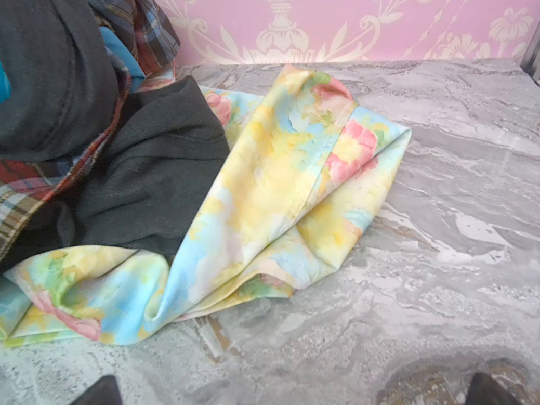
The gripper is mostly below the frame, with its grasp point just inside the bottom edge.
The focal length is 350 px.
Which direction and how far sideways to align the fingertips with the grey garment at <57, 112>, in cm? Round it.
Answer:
left 12 cm
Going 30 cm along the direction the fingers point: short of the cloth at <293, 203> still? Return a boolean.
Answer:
false
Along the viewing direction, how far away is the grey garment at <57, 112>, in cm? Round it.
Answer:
18 cm
